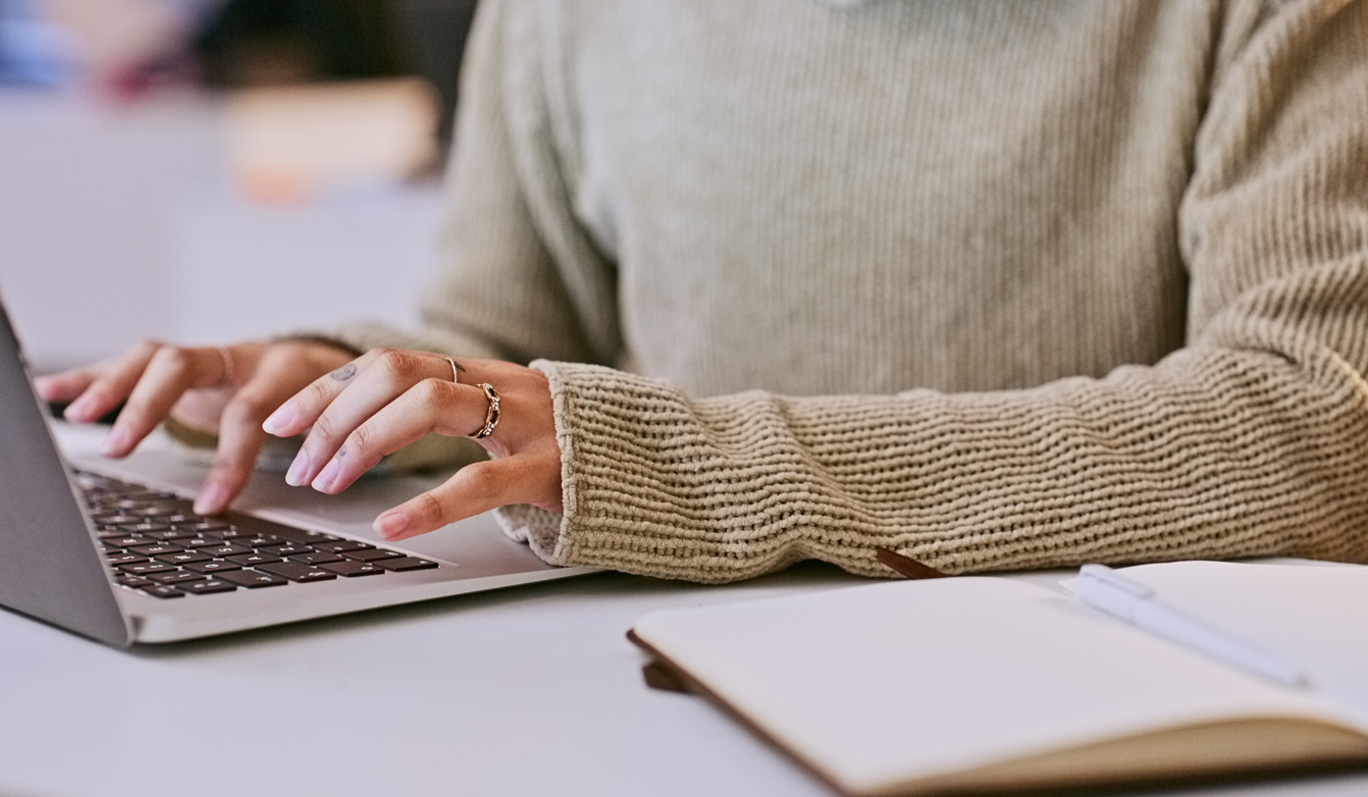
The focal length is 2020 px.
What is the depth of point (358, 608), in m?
0.929
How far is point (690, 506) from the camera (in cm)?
99.7
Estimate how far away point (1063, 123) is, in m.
1.319
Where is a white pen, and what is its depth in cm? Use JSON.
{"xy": [1175, 625], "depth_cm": 84.7}
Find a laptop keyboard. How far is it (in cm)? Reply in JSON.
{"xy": [216, 545], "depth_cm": 100.5}
